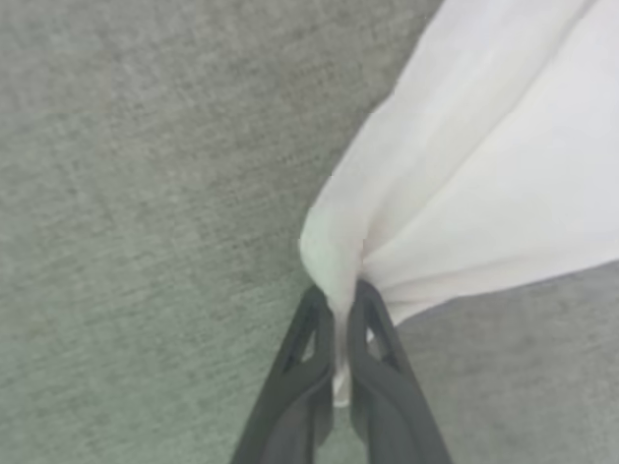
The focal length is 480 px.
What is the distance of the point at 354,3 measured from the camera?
0.090 meters

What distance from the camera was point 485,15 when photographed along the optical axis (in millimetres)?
87

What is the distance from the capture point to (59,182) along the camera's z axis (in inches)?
3.97

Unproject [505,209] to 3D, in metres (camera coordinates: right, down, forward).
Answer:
(0.038, -0.004, 0.091)

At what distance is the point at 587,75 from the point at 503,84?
0.052ft

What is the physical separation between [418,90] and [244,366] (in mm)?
67

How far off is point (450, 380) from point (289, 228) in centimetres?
4.9

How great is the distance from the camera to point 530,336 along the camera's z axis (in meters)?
0.100

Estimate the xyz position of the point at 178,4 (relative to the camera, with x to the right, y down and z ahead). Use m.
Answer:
(-0.024, -0.042, 0.093)

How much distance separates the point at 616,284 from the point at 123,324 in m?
0.105

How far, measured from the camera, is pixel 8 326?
0.352 feet

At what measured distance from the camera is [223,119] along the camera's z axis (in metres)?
0.096

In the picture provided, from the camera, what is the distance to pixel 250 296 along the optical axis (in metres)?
0.102

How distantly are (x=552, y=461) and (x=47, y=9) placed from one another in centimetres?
14.4

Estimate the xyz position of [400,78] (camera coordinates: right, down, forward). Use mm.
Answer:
(17, -29, 92)

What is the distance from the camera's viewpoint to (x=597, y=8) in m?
0.085

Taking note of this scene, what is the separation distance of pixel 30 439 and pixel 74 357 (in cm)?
2.5

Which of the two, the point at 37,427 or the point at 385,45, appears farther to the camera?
the point at 37,427

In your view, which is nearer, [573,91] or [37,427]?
[573,91]

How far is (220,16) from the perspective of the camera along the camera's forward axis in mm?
93

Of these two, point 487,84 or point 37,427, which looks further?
point 37,427
